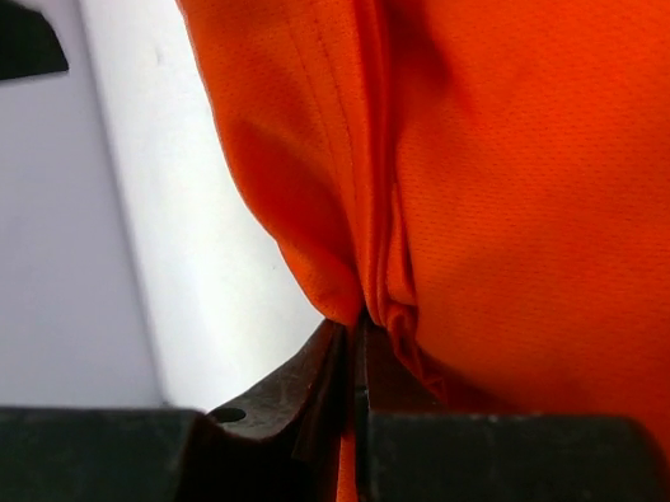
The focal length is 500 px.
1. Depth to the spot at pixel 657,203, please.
From the viewpoint of this photo, the spot at pixel 657,203 is 7.5 centimeters away.
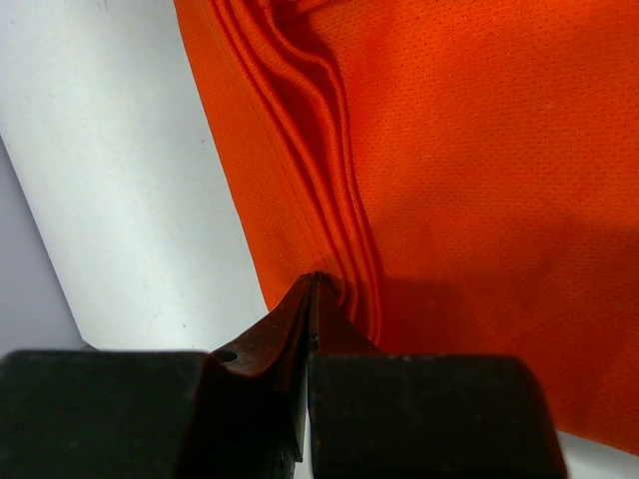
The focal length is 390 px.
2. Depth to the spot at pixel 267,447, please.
From the viewpoint of this photo, the spot at pixel 267,447 is 6.1 centimeters away.
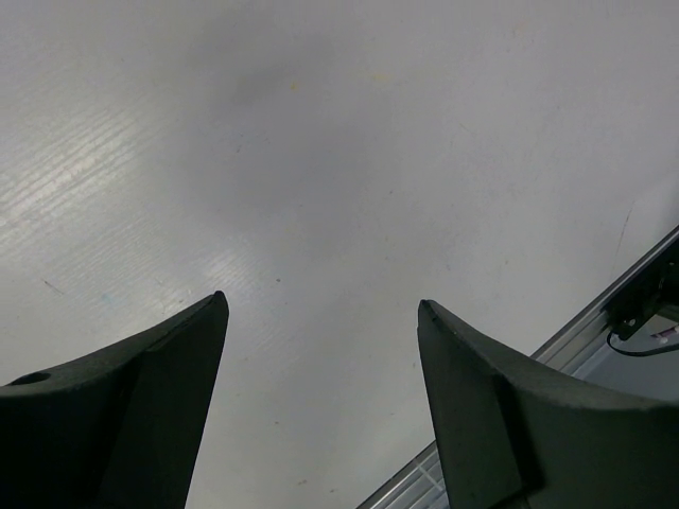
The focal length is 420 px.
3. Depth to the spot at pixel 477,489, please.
From the viewpoint of this photo, the spot at pixel 477,489 is 8.6 centimeters away.
